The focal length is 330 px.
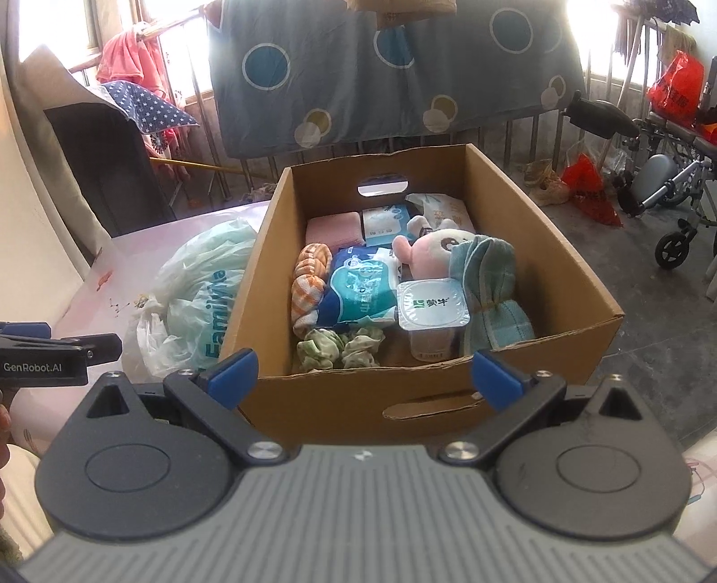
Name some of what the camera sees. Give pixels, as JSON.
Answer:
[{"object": "brown cardboard box", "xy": [559, 250]}]

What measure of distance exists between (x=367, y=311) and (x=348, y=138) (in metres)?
1.254

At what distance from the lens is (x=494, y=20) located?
98.8cm

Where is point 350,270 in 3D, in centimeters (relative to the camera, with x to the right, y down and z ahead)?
(-1.6, -1.1, 36.2)

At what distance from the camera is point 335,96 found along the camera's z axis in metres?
1.252

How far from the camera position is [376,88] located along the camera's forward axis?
1.233 meters

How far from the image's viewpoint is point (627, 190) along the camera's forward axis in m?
1.174

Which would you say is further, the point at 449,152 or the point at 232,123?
the point at 232,123

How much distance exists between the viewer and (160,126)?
78.7 centimetres

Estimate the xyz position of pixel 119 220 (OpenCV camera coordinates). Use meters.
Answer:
(-0.739, -0.179, 0.792)

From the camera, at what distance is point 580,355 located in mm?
197

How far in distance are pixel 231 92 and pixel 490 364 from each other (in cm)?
150.7

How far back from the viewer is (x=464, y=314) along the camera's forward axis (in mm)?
288

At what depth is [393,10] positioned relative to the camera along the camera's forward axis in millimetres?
681

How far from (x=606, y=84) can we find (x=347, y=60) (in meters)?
1.352

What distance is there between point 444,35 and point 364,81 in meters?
0.395

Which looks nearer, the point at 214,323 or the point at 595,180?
the point at 214,323
